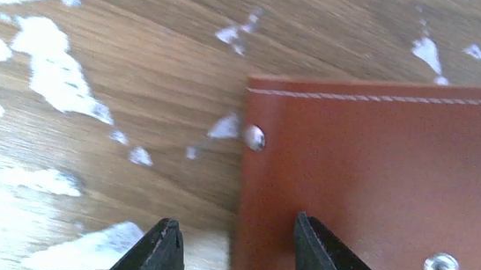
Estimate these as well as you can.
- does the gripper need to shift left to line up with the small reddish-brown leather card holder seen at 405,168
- no
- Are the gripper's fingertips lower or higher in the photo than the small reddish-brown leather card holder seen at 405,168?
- lower
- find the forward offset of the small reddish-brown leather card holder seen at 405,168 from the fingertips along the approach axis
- 16 millimeters
